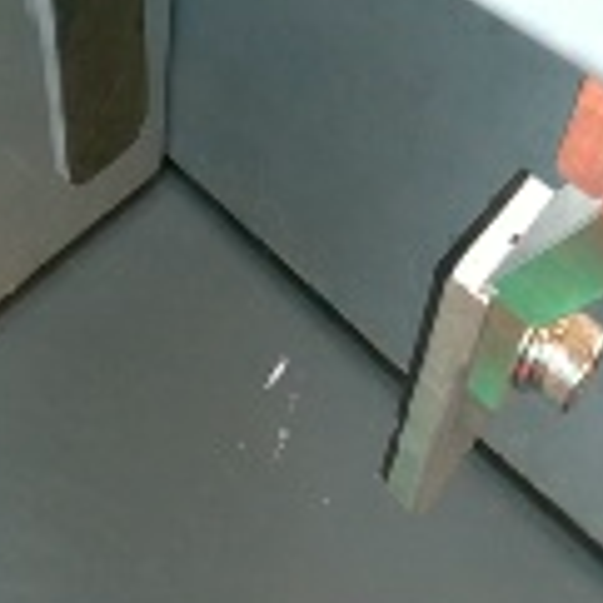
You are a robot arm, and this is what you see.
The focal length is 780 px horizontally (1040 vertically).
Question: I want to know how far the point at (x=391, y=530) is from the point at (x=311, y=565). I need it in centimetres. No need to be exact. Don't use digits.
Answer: Four centimetres.

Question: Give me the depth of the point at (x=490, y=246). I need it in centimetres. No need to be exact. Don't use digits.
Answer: Twelve centimetres.

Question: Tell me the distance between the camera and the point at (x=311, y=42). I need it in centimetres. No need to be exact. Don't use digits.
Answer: Thirty-nine centimetres.

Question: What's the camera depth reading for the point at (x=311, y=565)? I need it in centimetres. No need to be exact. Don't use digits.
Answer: Thirty-two centimetres.

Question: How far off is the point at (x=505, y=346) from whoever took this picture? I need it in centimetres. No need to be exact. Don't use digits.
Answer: Twelve centimetres.

